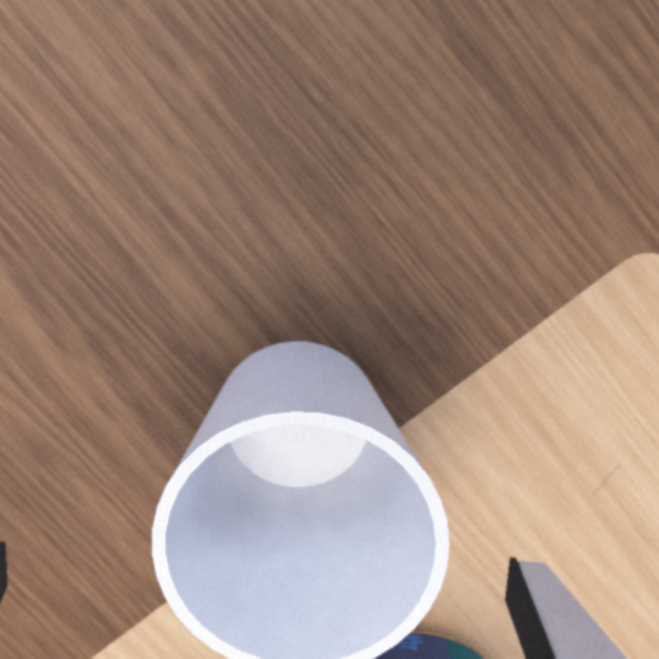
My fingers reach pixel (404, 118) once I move 4 cm right, 3 cm up and 18 cm forward.
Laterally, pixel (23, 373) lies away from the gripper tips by 7 cm left.
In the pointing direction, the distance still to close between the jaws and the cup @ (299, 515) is 16 cm.
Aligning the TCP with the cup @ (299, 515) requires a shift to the right.
